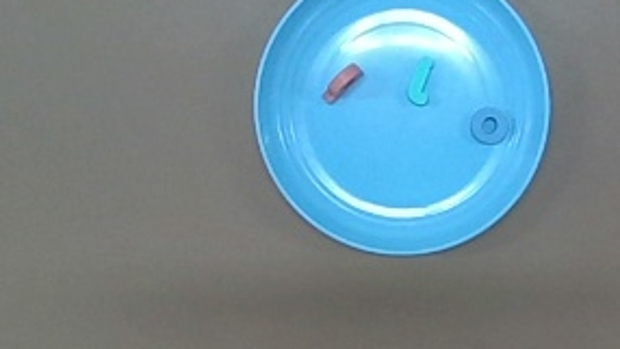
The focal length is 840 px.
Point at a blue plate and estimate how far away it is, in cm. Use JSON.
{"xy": [373, 185], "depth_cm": 59.0}
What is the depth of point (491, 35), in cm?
56.8
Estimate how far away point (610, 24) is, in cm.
57.8
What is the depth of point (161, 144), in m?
0.590
